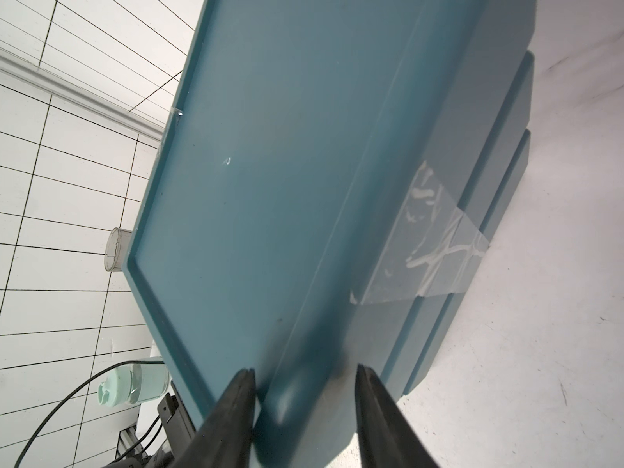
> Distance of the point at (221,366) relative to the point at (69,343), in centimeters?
about 71.7 centimeters
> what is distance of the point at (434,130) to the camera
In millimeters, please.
about 78 millimeters
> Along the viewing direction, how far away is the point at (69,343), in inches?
about 22.9 inches
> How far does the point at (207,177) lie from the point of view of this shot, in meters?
about 0.150 meters
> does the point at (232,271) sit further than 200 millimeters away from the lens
no
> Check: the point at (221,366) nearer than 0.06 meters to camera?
no
